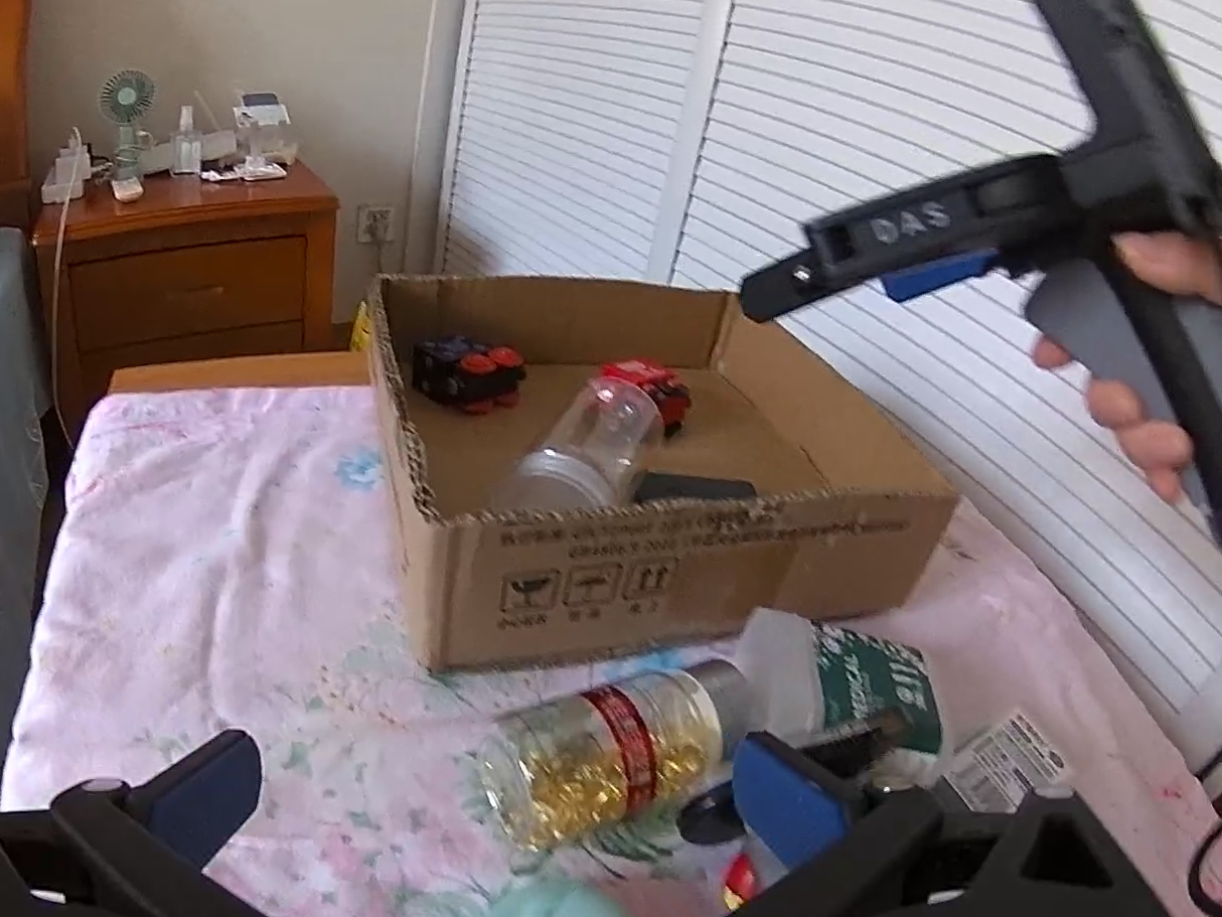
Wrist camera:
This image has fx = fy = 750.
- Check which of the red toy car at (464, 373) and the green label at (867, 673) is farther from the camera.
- The red toy car
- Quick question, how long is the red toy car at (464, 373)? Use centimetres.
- 6.1 centimetres
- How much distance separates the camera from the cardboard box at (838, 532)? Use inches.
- 11.5 inches
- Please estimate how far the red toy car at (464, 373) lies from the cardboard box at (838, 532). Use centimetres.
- 21.3 centimetres
